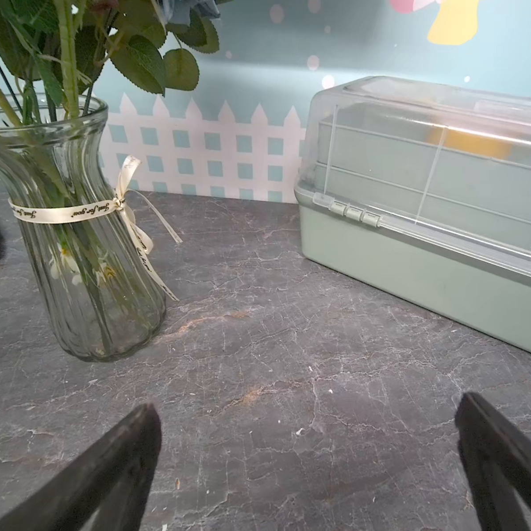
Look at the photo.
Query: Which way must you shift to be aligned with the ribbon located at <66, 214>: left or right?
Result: left
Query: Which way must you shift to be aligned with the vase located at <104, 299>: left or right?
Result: left
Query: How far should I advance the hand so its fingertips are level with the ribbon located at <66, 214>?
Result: approximately 6.0 inches
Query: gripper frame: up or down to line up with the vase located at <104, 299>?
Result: down
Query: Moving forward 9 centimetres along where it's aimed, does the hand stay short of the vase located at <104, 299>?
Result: yep
